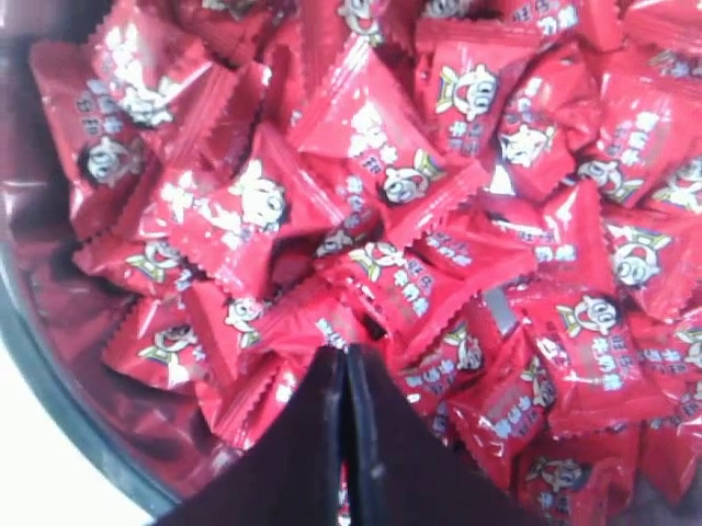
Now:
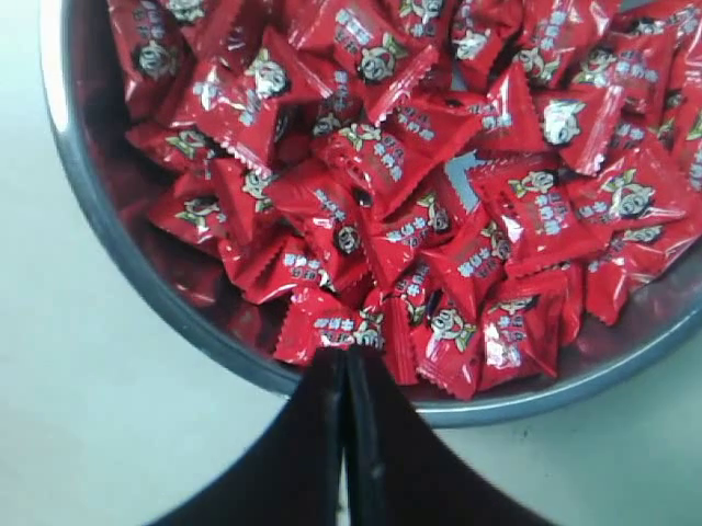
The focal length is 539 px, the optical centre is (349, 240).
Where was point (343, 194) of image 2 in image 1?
[353, 324]
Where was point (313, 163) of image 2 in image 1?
[315, 283]
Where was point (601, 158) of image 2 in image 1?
[682, 303]
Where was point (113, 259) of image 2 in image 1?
[59, 427]
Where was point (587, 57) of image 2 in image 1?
[676, 170]
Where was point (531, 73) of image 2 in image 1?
[603, 189]
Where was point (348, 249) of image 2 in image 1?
hidden
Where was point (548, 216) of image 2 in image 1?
[609, 368]
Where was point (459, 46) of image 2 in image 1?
[508, 143]
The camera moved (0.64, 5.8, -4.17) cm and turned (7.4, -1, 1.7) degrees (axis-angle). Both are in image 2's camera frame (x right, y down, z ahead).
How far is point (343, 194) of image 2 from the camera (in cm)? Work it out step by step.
Same point in image 1: (353, 324)
Lens distortion: small
With the camera's turn undone = (353, 324) rotated by (-7.4, 1, -1.7) degrees = (366, 397)
Shift in y = 397 − 194 = 203 px
Pixels from centre = 397 − 240 = 157 px
Depth = (focal length × move down − pixels from centre × move ahead) / shift = (539 × 5.8 − 157 × (-4.17)) / 203 = (3126.2 − (-654.69)) / 203 = 3780.89 / 203 = 18.6 cm
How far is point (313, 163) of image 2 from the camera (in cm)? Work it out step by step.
Same point in image 1: (315, 283)
Lens distortion: small
With the camera's turn undone = (315, 283) rotated by (-7.4, 1, -1.7) degrees = (326, 355)
Shift in y = 355 − 163 = 192 px
Pixels from centre = 355 − 240 = 115 px
Depth = (focal length × move down − pixels from centre × move ahead) / shift = (539 × 5.8 − 115 × (-4.17)) / 192 = (3126.2 − (-479.55)) / 192 = 3605.75 / 192 = 18.8 cm
